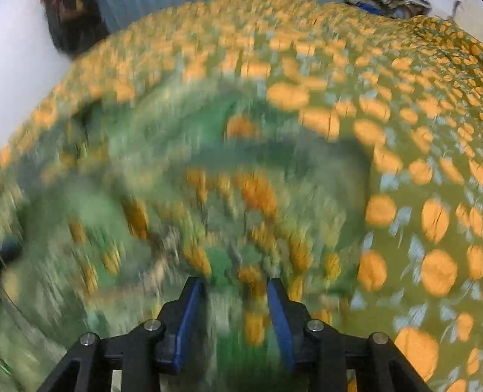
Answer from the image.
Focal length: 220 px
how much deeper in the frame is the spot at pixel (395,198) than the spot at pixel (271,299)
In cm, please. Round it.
8 centimetres

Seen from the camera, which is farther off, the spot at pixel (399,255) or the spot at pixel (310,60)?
the spot at pixel (310,60)

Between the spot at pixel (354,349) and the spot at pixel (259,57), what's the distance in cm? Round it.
42 centimetres

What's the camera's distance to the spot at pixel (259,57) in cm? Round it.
34 centimetres

